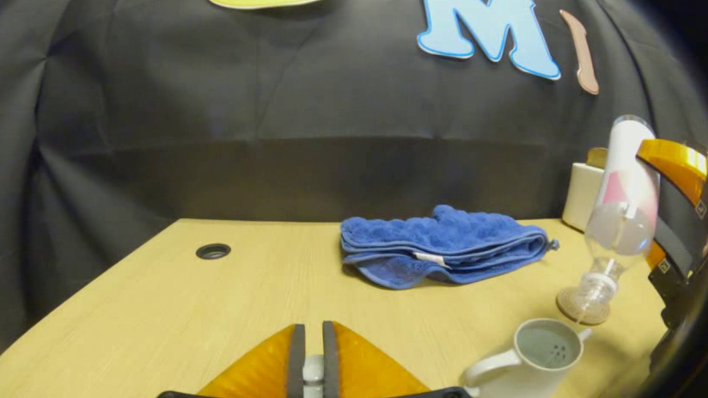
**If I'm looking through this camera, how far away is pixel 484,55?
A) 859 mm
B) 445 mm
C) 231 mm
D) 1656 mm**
B) 445 mm

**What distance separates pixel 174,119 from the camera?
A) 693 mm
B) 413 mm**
B) 413 mm

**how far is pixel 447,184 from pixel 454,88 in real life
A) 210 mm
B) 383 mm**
A) 210 mm

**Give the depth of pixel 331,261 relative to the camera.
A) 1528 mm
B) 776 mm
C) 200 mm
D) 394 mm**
D) 394 mm

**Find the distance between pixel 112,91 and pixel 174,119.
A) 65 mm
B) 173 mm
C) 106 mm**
B) 173 mm

